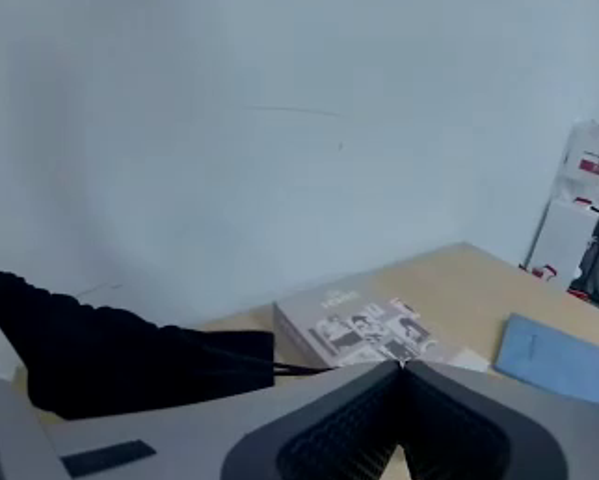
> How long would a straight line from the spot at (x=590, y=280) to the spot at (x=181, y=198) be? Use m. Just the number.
1.861
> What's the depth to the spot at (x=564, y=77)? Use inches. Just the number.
27.4
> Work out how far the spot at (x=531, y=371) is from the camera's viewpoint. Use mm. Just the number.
288
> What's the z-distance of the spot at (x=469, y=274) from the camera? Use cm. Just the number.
55.1
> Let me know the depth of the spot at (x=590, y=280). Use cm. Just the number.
100.1
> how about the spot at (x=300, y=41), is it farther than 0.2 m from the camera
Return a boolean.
True
